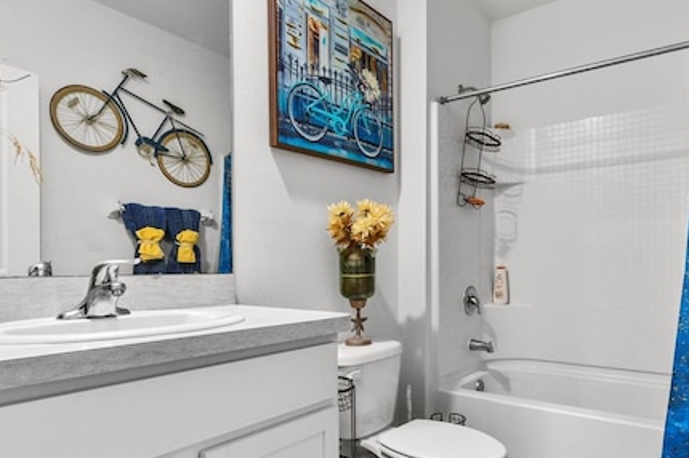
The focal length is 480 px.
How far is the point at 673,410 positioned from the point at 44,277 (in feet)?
6.56

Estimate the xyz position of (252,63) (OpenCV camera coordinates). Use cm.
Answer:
(-30, -56, 176)

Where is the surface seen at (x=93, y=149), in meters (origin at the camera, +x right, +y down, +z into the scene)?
(-0.64, -0.20, 1.36)

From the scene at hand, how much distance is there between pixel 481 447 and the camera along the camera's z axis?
1.54 m

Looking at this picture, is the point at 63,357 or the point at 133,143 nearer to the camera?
the point at 63,357

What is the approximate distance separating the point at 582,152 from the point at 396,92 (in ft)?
3.68

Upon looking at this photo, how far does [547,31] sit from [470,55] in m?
0.49

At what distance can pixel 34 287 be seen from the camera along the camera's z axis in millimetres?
1232

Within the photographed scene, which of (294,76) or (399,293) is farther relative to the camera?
(399,293)

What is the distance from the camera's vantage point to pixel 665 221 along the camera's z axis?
231 cm

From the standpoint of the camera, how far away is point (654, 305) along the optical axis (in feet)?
7.54

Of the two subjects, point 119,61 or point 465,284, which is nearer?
point 119,61

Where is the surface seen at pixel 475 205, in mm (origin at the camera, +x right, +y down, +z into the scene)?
(736, -126, 2643)

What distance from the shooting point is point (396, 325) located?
90.8 inches

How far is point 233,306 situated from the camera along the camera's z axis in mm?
1561

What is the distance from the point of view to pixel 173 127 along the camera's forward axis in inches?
61.0

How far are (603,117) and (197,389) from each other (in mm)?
2532

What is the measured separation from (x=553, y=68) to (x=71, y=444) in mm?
2871

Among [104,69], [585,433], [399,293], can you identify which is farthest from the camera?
[399,293]

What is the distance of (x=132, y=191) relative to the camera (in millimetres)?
1428

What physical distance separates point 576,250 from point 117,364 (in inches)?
96.2

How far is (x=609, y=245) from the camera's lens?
8.12 feet

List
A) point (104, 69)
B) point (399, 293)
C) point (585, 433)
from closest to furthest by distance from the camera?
point (104, 69), point (585, 433), point (399, 293)
